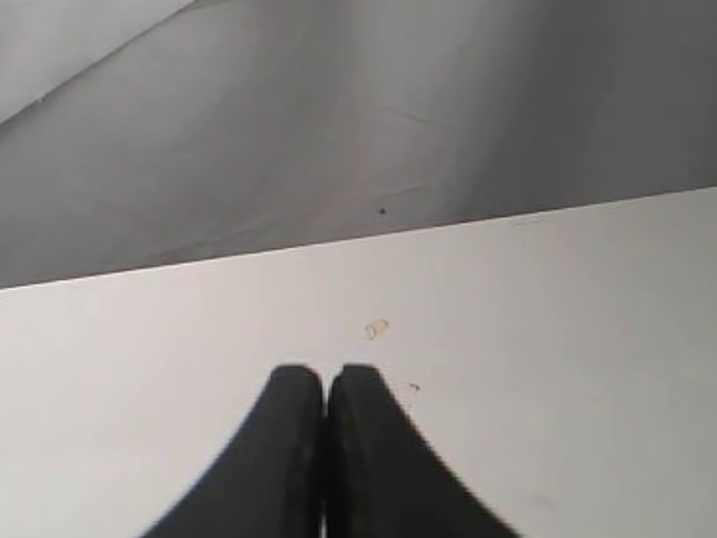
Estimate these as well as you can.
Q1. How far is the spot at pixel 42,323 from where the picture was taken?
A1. Approximately 61.6cm.

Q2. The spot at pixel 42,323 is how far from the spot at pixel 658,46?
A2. approx 63.3cm

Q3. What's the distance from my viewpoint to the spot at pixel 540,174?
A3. The camera is 95.3cm from the spot at pixel 540,174.

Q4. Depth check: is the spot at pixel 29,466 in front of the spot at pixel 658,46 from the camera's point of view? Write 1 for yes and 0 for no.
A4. 1

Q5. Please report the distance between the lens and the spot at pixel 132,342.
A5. Maybe 58.1cm.

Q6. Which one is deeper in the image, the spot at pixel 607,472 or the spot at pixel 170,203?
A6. The spot at pixel 170,203 is further.

